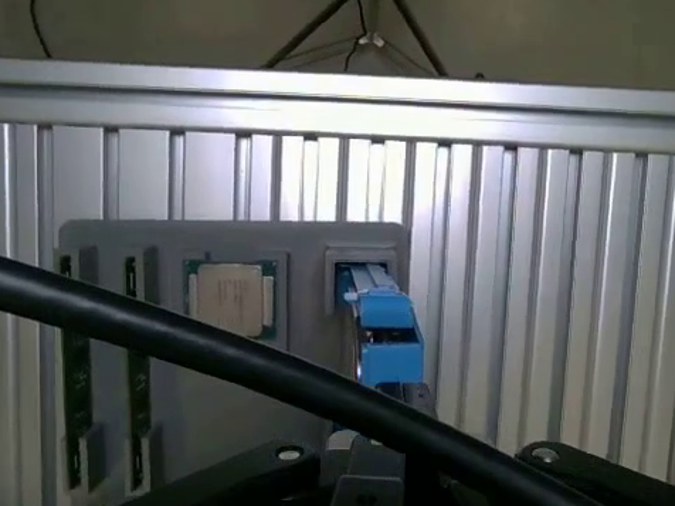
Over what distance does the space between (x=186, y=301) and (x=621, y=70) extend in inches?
46.97

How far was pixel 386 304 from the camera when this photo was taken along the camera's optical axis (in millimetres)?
176

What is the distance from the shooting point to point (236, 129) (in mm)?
335

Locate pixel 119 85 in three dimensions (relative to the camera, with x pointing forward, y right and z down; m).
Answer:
(0.332, -0.128, -0.098)

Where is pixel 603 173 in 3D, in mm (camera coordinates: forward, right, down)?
(334, 163, -49)

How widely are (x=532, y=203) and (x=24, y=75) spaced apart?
31.0 cm

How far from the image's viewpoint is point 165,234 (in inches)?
13.09

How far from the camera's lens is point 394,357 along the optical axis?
178 mm

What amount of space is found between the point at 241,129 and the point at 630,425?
0.305m

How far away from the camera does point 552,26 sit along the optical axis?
1.185m

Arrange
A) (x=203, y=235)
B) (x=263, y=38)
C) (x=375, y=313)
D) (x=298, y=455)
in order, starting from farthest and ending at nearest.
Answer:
1. (x=263, y=38)
2. (x=203, y=235)
3. (x=375, y=313)
4. (x=298, y=455)

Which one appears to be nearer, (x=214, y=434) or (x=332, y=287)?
(x=332, y=287)

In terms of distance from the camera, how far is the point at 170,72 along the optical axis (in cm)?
33.1

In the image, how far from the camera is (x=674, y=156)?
0.332 m

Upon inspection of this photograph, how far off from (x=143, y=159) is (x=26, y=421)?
0.180 m

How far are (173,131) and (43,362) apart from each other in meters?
0.164

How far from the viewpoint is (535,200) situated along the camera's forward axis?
334 millimetres

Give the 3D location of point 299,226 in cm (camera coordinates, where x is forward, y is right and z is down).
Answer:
(33.2, -2.2, -1.6)

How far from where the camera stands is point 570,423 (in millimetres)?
345

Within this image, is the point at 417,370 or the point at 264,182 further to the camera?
the point at 264,182

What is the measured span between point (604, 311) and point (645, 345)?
1.38 inches

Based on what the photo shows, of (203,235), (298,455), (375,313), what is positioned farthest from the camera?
(203,235)
